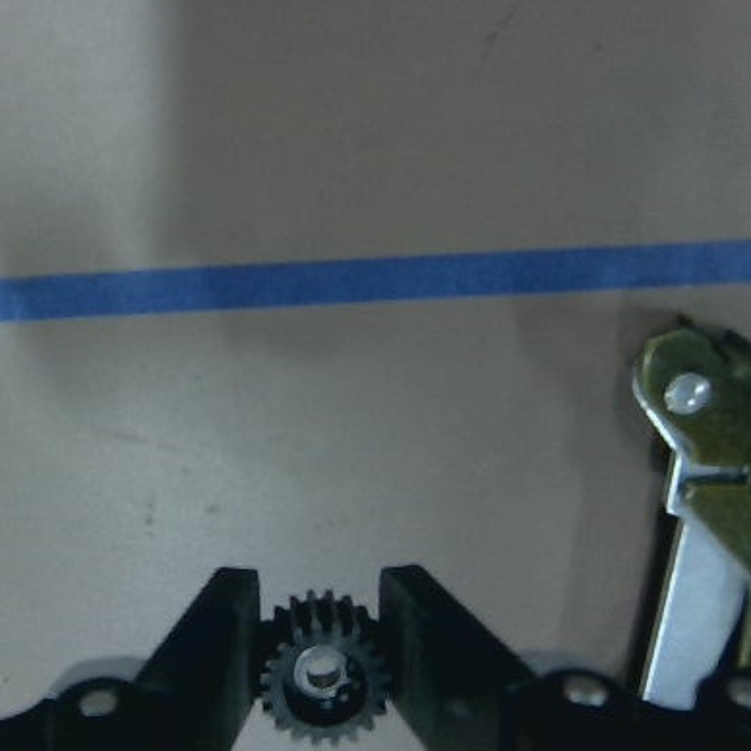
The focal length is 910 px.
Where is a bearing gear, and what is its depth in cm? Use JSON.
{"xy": [326, 674], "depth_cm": 14.0}
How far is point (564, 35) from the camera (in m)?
0.18
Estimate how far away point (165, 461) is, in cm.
21.1
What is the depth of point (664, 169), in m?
0.19
